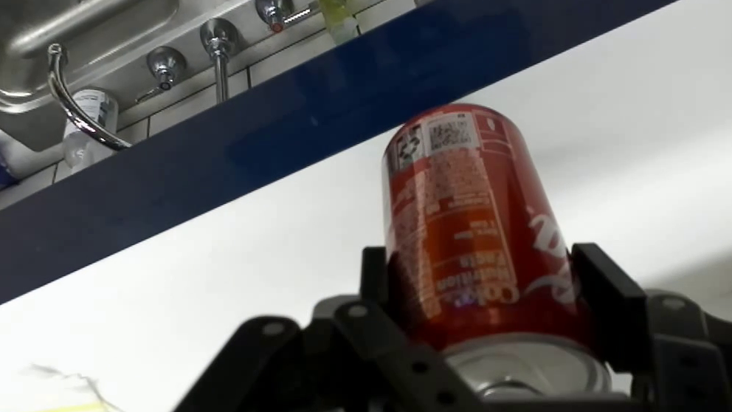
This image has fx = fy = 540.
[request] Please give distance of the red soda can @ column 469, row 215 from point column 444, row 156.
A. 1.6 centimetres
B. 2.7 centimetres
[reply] B
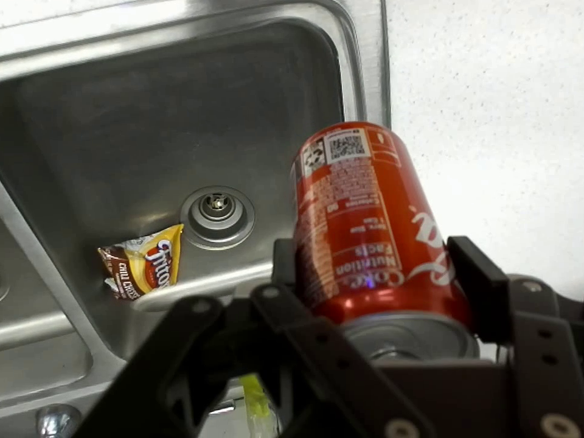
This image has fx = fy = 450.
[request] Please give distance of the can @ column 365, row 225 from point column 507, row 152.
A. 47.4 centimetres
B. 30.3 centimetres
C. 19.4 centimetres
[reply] A
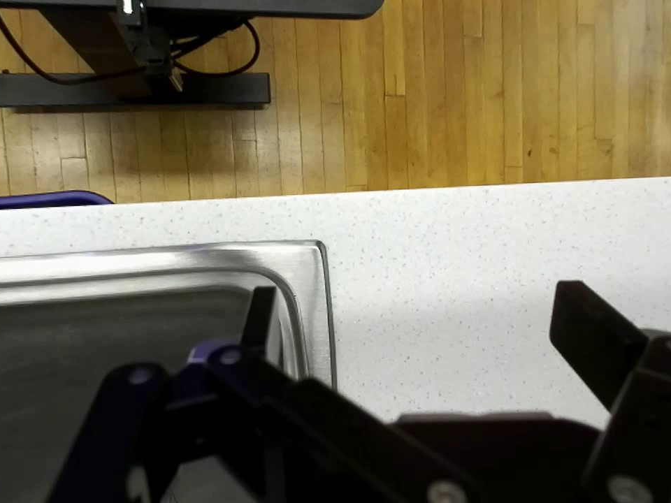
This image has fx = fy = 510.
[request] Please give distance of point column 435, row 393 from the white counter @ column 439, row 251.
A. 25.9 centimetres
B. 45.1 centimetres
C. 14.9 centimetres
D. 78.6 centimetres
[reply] C
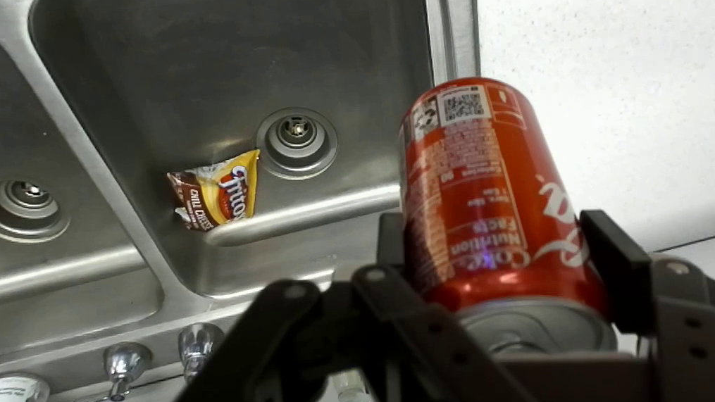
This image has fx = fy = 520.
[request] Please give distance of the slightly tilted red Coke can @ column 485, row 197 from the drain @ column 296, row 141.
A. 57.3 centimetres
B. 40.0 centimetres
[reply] A
